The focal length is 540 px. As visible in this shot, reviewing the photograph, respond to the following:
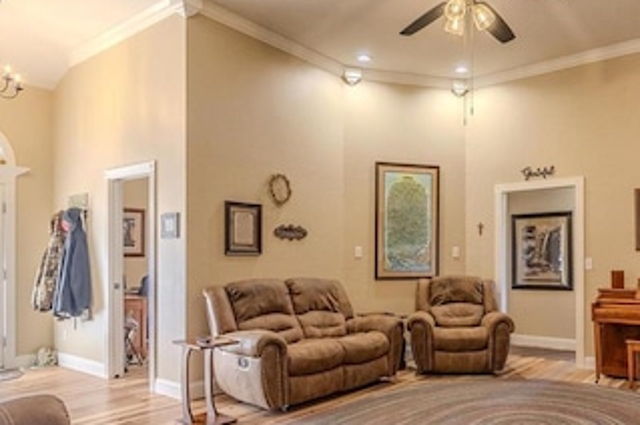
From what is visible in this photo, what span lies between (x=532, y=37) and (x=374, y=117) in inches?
77.1

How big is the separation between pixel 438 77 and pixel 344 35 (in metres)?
1.52

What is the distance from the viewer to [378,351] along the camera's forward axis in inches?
184

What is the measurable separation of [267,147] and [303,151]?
44 cm

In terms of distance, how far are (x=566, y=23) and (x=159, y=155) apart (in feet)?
12.5

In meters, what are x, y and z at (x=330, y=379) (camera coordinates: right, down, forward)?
(0.11, 1.36, 4.32)

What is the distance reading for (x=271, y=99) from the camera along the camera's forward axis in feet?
17.9

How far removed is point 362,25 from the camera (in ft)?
16.8

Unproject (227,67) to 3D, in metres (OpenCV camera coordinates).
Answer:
(-0.74, -1.26, 5.11)

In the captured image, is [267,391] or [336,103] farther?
[336,103]

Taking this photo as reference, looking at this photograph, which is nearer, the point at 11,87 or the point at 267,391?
the point at 267,391

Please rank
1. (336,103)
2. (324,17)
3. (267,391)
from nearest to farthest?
(267,391) < (324,17) < (336,103)

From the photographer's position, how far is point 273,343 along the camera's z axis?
4061 mm

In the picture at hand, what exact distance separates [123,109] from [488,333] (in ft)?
13.2

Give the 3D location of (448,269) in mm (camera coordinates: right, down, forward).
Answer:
(1575, 694, 6254)

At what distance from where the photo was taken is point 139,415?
4194mm

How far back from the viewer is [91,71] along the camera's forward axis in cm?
605

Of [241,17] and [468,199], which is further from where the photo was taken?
[468,199]

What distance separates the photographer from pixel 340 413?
12.6 ft

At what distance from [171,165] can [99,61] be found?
5.66 feet

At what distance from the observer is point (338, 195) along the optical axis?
5935mm

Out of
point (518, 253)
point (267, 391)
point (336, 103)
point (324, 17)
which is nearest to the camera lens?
point (267, 391)

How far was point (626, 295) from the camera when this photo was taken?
441cm
